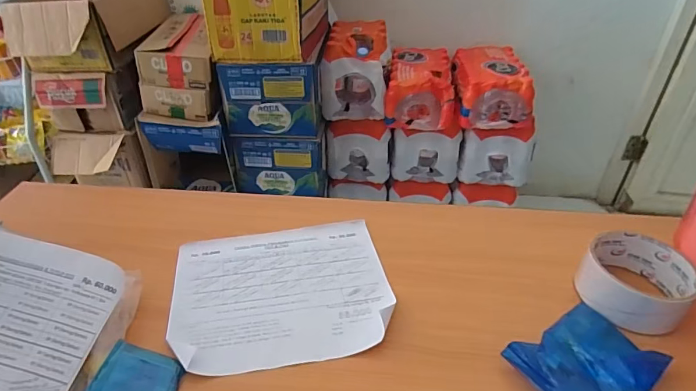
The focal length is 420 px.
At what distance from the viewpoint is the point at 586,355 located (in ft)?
1.171

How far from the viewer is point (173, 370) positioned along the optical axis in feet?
1.149

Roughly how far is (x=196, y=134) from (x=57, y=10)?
1.677 feet

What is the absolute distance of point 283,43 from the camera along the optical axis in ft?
3.590

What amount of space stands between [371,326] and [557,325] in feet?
0.498

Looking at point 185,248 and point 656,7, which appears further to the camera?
point 656,7

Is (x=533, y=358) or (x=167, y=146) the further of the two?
(x=167, y=146)

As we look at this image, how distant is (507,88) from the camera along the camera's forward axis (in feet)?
4.090

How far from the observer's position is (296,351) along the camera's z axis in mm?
376

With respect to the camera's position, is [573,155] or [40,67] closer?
[40,67]

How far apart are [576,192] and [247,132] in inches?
51.03

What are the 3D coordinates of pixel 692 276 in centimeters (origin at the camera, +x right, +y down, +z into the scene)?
(29.6, 6.8, 41.3)

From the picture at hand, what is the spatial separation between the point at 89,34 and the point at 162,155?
0.419 m

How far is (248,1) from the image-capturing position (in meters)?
1.042

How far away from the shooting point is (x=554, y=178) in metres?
1.774

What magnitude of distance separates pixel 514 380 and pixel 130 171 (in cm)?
130.9

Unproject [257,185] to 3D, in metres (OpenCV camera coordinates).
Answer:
(-0.299, -0.033, 1.346)

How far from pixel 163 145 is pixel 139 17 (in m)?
0.419

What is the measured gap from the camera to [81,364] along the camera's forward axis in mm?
327

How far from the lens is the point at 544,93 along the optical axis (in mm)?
1628

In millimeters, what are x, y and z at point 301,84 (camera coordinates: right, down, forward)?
(-133, -310, 1150)

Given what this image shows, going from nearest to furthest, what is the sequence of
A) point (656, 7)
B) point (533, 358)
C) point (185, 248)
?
point (533, 358) < point (185, 248) < point (656, 7)

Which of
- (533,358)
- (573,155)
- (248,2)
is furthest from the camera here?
(573,155)
